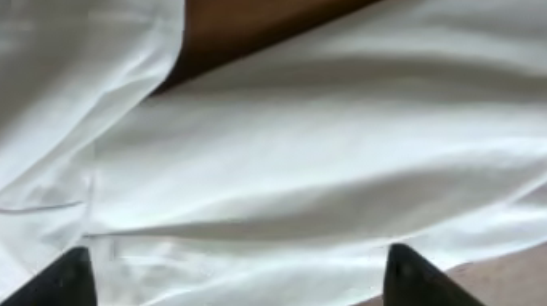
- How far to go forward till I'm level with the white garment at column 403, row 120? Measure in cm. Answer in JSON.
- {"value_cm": 12.6}
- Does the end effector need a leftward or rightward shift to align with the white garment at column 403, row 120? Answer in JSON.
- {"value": "right"}
